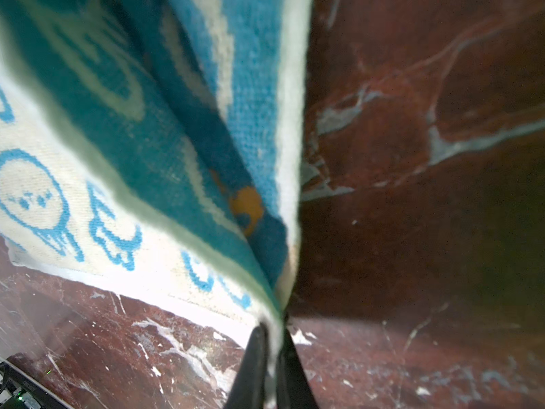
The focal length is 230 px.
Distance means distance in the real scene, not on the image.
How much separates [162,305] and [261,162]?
0.374 feet

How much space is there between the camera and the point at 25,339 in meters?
0.30

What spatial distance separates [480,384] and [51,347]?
1.299ft

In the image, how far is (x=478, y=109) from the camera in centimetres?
5.6

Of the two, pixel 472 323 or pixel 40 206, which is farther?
pixel 40 206

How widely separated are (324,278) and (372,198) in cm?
3.5

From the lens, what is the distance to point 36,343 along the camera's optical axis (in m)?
0.28

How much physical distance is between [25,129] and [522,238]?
0.19 meters

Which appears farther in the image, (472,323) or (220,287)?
(220,287)

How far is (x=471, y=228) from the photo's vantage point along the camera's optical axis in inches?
2.59

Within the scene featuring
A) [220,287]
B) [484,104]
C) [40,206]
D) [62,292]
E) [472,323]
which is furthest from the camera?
[62,292]

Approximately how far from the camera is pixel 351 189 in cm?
7.4

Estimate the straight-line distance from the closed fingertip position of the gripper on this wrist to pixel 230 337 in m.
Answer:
0.04

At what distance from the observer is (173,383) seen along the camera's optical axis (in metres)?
0.18

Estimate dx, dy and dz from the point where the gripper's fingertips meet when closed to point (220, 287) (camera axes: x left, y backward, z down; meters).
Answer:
(0.021, -0.012, -0.015)

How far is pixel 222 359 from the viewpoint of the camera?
13.8 cm

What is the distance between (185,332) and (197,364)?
0.03 m

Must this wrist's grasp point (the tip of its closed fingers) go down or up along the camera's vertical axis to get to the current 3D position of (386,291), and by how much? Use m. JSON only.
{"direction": "up", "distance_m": 0.022}

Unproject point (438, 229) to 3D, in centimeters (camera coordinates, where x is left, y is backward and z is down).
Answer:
(-4.9, -6.9, 0.7)

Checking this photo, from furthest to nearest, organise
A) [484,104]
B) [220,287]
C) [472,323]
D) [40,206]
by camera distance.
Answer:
[40,206], [220,287], [472,323], [484,104]

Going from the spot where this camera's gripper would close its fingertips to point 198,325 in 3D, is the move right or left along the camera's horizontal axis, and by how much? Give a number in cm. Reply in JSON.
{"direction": "left", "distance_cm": 4.0}

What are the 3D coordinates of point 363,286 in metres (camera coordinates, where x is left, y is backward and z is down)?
(-0.033, -0.085, 0.028)

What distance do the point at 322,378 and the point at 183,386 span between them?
0.12m

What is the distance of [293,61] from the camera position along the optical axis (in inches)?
2.45

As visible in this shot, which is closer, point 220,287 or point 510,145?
point 510,145

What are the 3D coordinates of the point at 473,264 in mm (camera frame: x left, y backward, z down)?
(-59, -69, 17)

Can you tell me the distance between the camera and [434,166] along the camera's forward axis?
0.208ft
